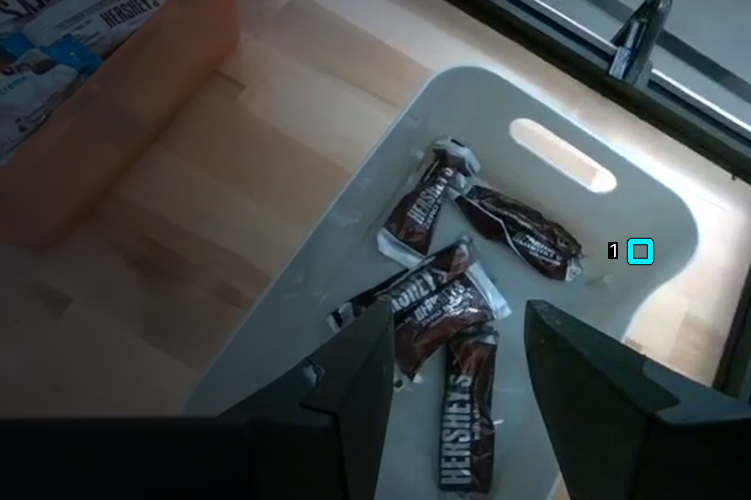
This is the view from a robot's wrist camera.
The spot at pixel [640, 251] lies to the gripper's right.
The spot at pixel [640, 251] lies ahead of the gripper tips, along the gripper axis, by 111 mm.
